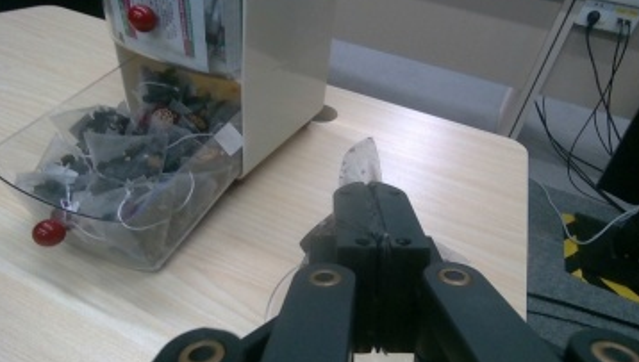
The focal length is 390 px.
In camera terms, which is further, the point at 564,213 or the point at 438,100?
the point at 438,100

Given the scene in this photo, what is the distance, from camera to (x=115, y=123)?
0.971ft

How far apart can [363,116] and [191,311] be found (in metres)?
0.314

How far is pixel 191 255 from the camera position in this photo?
283mm

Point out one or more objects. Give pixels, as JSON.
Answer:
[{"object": "tea bag", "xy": [359, 164]}]

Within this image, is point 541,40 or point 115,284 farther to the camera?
point 541,40

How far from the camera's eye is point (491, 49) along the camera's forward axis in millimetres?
1453

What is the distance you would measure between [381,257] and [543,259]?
145.9 cm

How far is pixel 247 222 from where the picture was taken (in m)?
0.316

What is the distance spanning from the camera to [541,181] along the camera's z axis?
65.59 inches

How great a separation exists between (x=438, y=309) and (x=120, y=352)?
0.728 feet

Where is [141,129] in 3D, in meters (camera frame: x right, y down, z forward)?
(-0.135, -0.039, 0.298)

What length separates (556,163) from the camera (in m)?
1.681

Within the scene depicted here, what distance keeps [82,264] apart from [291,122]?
0.685ft

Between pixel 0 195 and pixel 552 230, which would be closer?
pixel 0 195

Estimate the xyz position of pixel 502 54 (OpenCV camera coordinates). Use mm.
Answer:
(692, -479, 1449)

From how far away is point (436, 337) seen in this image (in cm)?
6.7

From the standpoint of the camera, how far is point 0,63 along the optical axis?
482 mm
